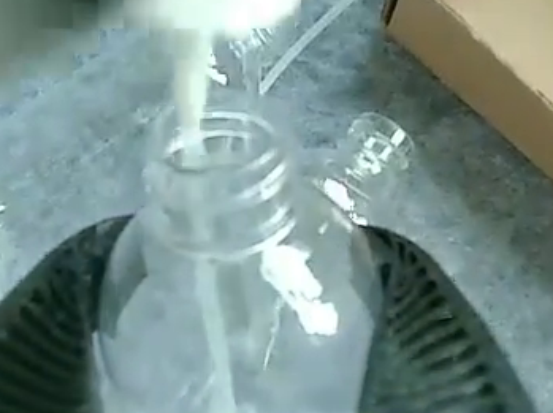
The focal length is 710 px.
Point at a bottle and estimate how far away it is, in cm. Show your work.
Position in the image: (198, 366)
Endpoints: (104, 275), (371, 332)
Size in the image = √((371 − 104)² + (332 − 275)²) = 273 px
Physical size ≈ 4.0 cm
Distance = focal length × physical size ÷ size in the image = 710 × 4.0 ÷ 273 = 10.4 cm
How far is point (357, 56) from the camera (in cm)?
22.8
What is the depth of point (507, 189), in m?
0.21
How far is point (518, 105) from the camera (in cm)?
19.3
